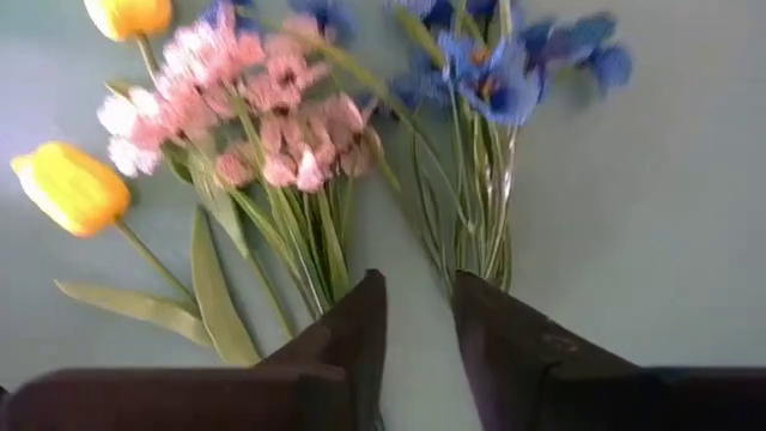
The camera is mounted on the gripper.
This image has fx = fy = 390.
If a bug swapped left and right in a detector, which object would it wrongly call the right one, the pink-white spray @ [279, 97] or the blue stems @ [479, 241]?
The pink-white spray
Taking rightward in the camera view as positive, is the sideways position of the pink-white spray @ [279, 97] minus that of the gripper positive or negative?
Negative
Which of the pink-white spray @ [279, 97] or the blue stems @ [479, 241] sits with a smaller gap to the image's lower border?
The blue stems
